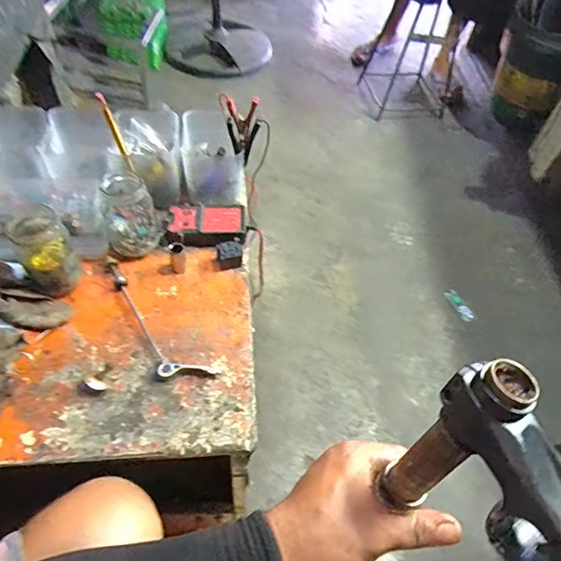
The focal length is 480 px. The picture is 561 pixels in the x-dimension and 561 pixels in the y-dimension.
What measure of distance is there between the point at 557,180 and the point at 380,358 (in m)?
0.81

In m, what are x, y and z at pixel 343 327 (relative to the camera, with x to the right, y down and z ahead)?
(0.155, 0.115, 1.152)

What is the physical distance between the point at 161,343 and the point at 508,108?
1.53 m

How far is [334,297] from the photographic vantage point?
120.3 centimetres

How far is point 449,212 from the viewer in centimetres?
136.4

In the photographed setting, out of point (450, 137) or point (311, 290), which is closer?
point (311, 290)

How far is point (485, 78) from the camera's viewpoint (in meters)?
1.89

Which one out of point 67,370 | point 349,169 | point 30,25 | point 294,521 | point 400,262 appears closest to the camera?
point 294,521

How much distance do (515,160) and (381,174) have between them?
0.43 meters

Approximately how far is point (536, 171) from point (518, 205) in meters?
0.12

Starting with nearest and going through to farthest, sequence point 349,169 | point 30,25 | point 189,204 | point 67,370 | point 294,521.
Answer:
point 294,521
point 67,370
point 189,204
point 30,25
point 349,169

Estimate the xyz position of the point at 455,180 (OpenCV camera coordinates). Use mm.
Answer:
(579, -329, 1561)

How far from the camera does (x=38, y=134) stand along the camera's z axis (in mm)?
675

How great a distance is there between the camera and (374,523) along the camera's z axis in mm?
331

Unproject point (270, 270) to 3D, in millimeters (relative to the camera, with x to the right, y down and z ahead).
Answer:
(-25, -25, 1249)

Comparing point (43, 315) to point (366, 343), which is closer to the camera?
point (43, 315)

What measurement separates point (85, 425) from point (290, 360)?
638 millimetres

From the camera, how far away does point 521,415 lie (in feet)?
0.84

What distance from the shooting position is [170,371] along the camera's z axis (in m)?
0.54

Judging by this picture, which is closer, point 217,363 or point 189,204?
point 217,363

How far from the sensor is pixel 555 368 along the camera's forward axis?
111.7 cm

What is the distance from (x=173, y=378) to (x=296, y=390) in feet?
1.85

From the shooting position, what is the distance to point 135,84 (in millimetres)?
1326
